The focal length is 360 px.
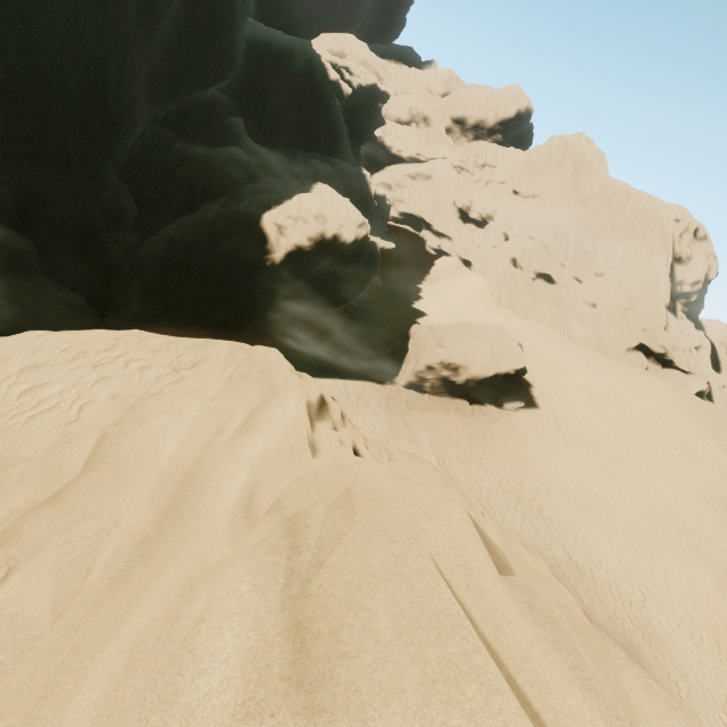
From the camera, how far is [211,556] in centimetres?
287

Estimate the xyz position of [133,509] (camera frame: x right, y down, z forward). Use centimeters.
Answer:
(-254, 161, 401)

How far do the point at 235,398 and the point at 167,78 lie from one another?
3232 centimetres

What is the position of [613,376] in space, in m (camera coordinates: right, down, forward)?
(24.48, 1.28, 35.53)

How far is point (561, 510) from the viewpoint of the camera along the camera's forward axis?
864 inches

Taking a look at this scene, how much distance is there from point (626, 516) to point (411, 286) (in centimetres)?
3764

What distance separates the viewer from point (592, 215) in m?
50.4

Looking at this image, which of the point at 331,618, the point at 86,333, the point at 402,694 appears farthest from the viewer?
the point at 86,333

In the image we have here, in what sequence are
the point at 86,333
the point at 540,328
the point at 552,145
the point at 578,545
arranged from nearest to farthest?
the point at 86,333 < the point at 578,545 < the point at 540,328 < the point at 552,145

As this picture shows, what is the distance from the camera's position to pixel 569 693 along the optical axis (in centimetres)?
120

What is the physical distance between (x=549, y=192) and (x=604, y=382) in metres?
36.0

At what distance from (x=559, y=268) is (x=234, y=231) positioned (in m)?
41.2

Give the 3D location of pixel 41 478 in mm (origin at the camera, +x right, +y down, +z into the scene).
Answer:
(-4194, 1502, 4734)

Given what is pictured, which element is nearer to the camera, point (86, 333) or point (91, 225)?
point (86, 333)

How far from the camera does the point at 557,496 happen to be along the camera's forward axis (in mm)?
22750

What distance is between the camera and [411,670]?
1.08 meters

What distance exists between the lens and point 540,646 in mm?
1354

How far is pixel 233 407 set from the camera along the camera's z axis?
604cm

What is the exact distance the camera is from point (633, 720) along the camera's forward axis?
3.92 ft

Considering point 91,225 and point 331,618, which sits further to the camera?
point 91,225

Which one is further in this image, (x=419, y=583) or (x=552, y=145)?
(x=552, y=145)

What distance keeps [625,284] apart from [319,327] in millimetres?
38192

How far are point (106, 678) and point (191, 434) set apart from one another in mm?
3508
